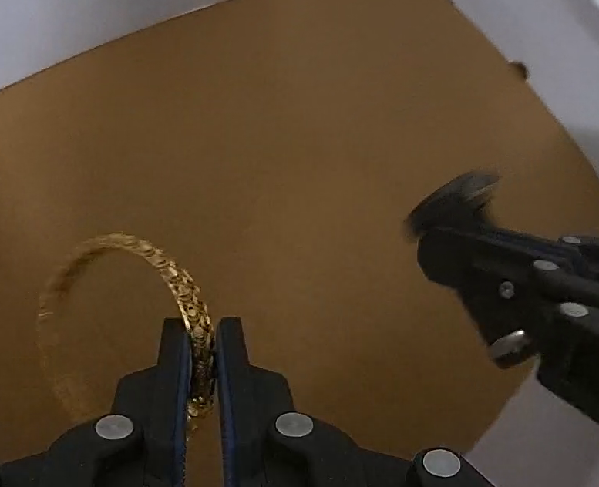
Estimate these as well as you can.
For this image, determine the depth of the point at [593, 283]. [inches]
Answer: approximately 3.5 in
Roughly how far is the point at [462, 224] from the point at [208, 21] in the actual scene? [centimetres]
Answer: approximately 19.6 cm
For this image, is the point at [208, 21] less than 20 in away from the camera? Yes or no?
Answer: yes
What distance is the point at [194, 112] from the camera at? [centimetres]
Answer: approximately 23.2 cm
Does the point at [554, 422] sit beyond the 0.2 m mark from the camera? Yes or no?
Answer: yes
